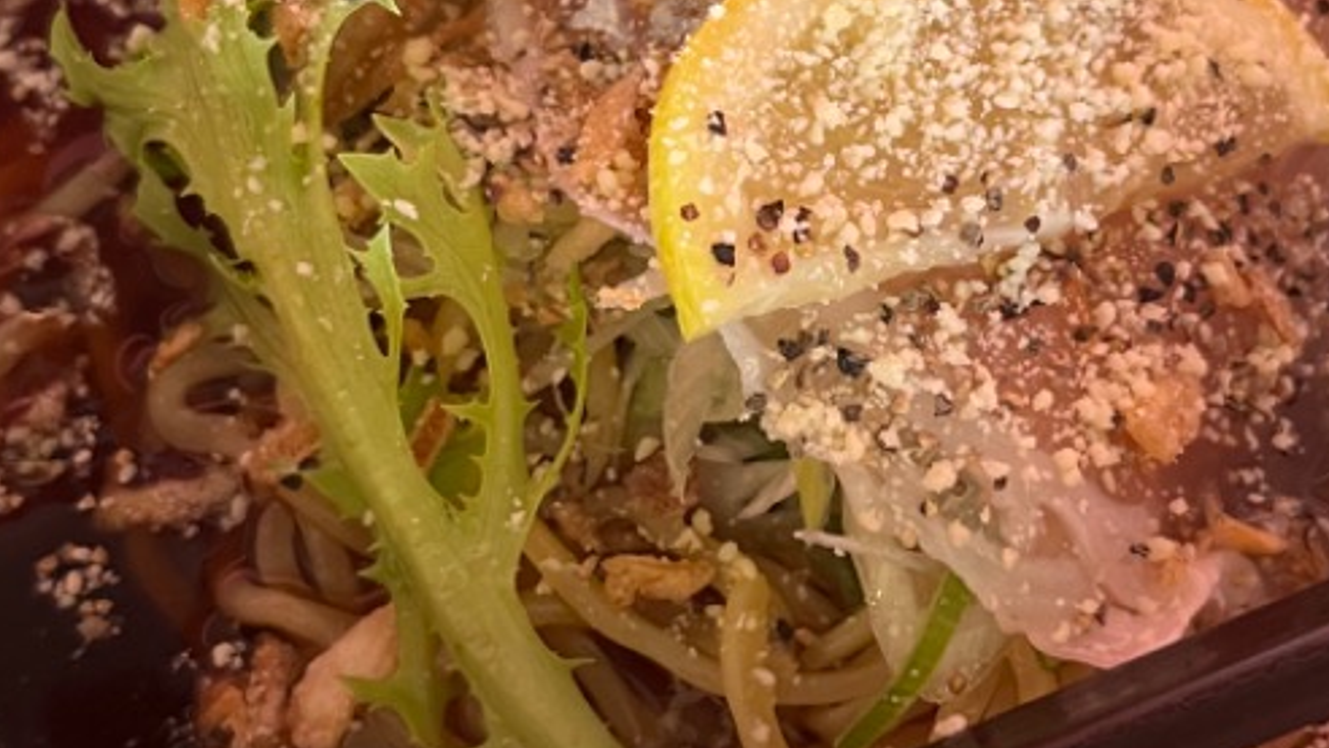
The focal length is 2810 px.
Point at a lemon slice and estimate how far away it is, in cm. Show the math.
Pixel: (962, 90)
Edges: (652, 171), (1279, 4)
Size in pixels = √((1279 − 652)² + (171 − 4)²) = 649 px
True size ≈ 5.1 cm
Depth = focal length × true size ÷ size in pixels = 2810 × 5.1 ÷ 649 = 22.1 cm
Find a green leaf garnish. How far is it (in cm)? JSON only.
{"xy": [357, 306], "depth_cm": 22.6}
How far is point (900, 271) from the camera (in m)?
0.220
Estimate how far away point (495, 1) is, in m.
0.242
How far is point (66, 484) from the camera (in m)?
0.242
